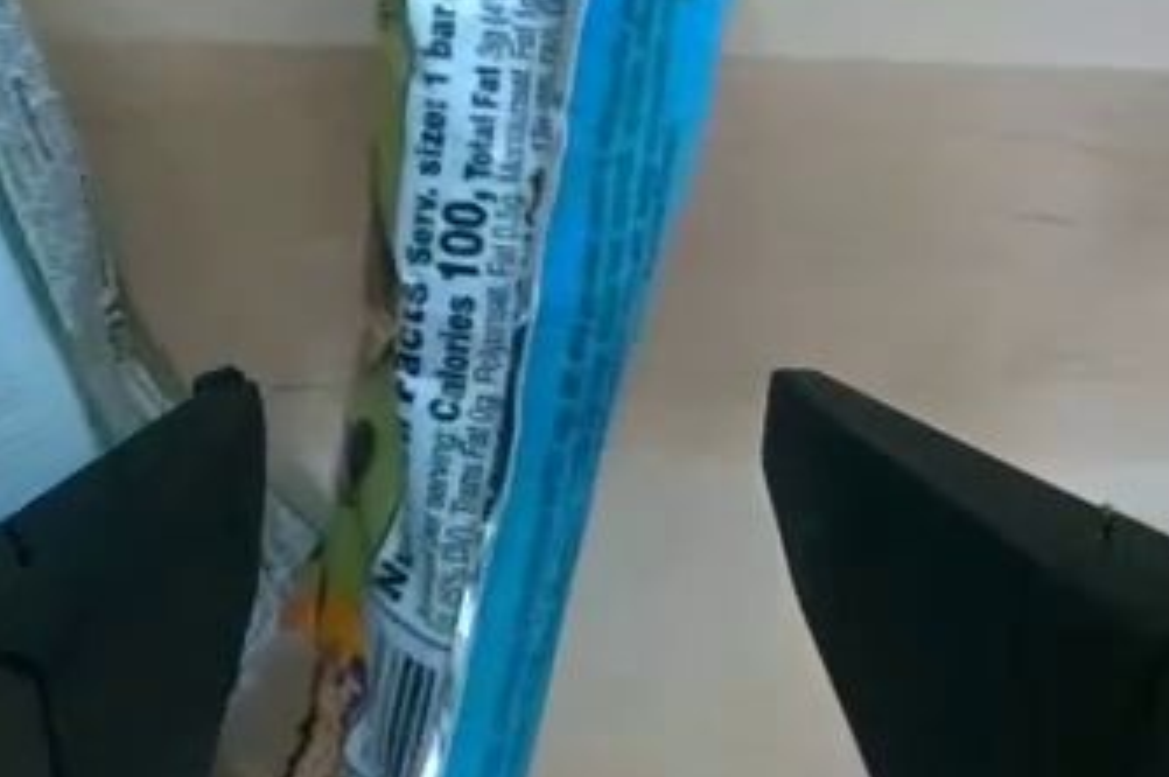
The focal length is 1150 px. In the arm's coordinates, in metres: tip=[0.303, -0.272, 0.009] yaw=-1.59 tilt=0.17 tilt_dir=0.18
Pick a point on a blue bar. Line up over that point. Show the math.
Blue bar: pixel (526, 250)
Spot straight below the gripper: (543, 429)
Offset right in the picture ≈ -0.002 m
Offset up in the picture ≈ 0.020 m
Picture right, in the arm's axes = (cos(yaw), sin(yaw)) = (cos(-1.59), sin(-1.59)) = (-0.019, -1.000)
Picture up, in the arm's axes = (-sin(yaw), cos(yaw)) = (1.000, -0.019)
Move = offset right × picture right + offset up × picture up = -0.002 × (-0.019, -1.000) + 0.020 × (1.000, -0.019) = (0.020, 0.002) m
Goal = tip + move = (0.303, -0.272) + (0.020, 0.002) = (0.323, -0.270) m
Length of the move = √(0.020² + 0.002²) = 0.02010 m
Lined up before the move (within 0.02 m)? 0.02010 ≥ 0.02, so no
